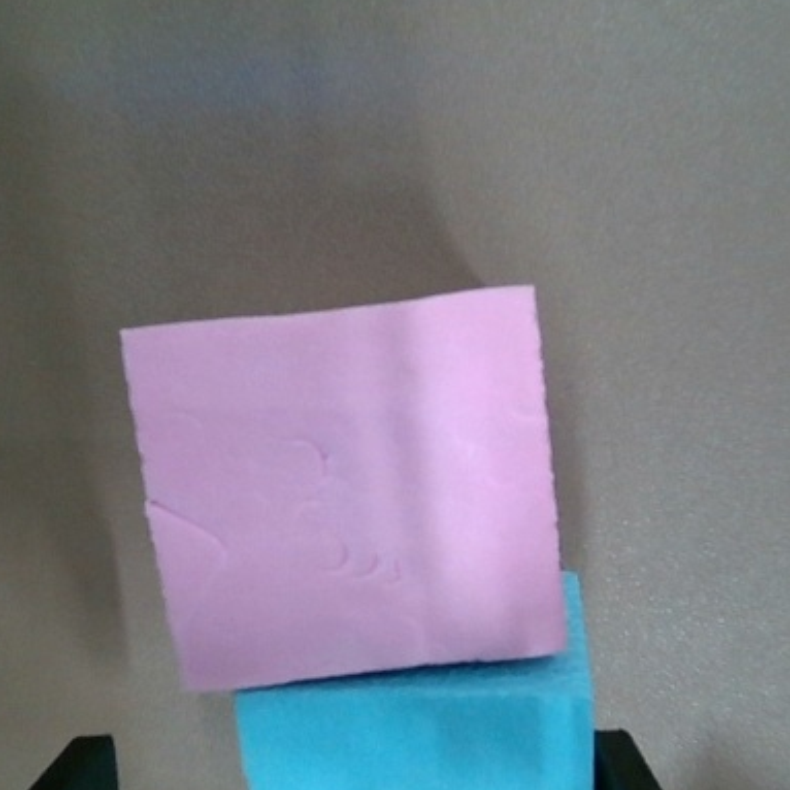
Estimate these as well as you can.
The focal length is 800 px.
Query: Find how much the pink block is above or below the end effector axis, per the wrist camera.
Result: up: 6.1cm
